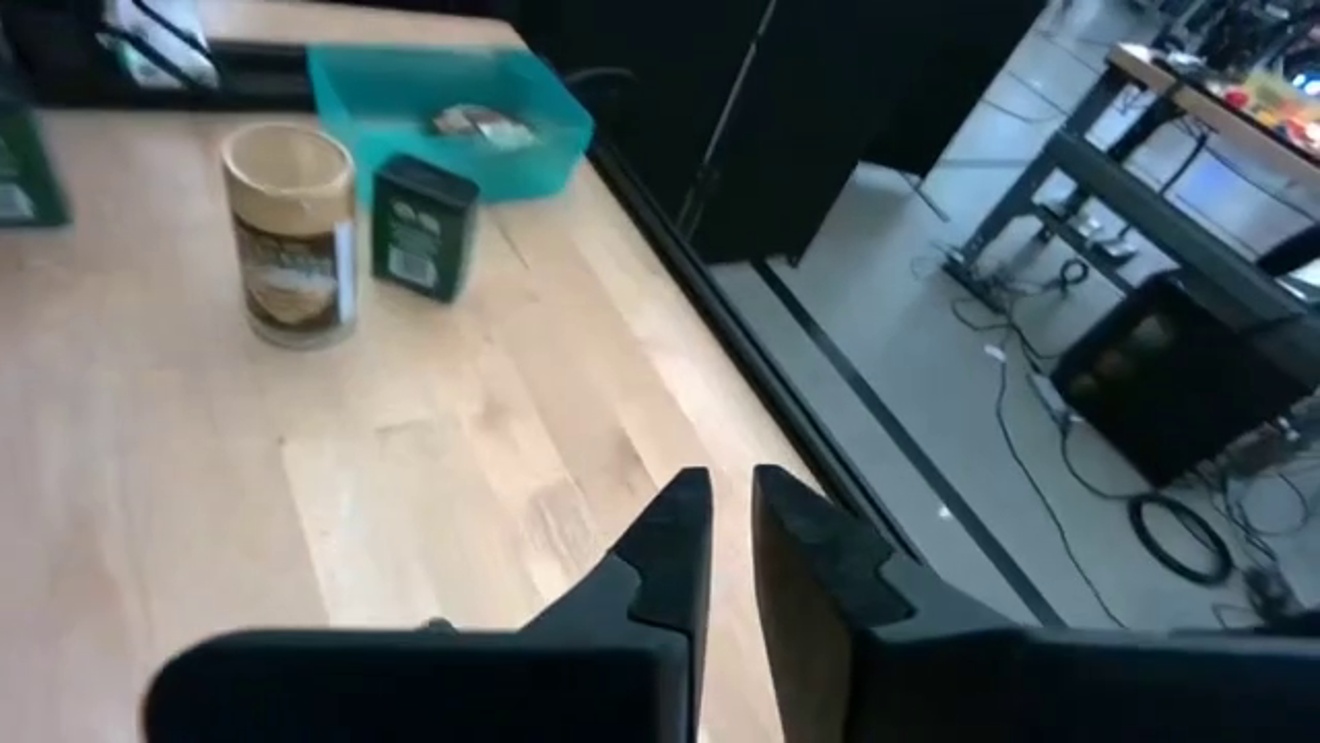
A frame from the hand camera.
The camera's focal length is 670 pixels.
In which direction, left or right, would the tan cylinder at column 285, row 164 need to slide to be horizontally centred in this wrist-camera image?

Right

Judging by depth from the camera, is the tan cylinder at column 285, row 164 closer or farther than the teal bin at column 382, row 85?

Closer

